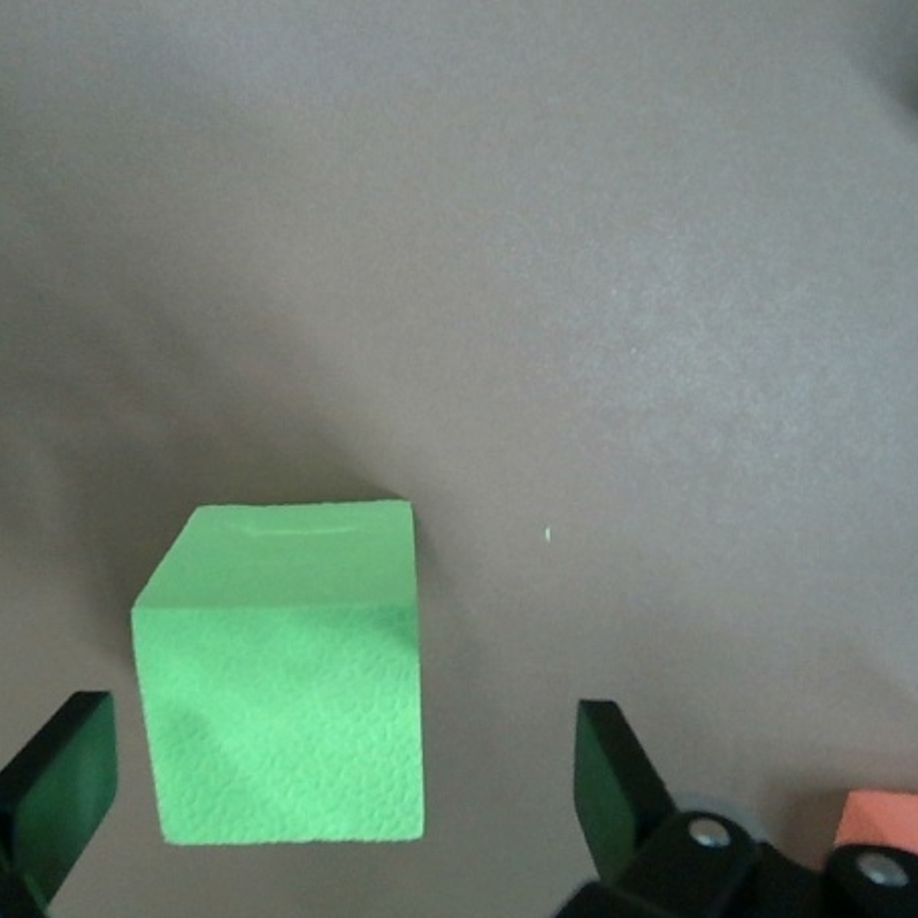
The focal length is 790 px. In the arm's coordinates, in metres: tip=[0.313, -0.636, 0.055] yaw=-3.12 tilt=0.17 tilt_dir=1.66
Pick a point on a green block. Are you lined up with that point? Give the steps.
Green block: at (276, 615)
Going straight down, the gripper lands at: (347, 736)
Gap right in the picture ≈ -0.012 m
Gap up in the picture ≈ 0.028 m
Picture right, in the arm's axes = (cos(yaw), sin(yaw)) = (cos(-3.12), sin(-3.12)) = (-1.000, -0.022)
Picture up, in the arm's axes = (-sin(yaw), cos(yaw)) = (0.022, -1.000)
Move = gap right × picture right + gap up × picture up = -0.012 × (-1.000, -0.022) + 0.028 × (0.022, -1.000) = (0.013, -0.028) m
Target = tip + move = (0.313, -0.636) + (0.013, -0.028) = (0.326, -0.664) m
Length of the move = √(0.013² + (-0.028)²) = 0.031 m
Lined up (within 0.02 m)? 0.031 ≥ 0.02, so no
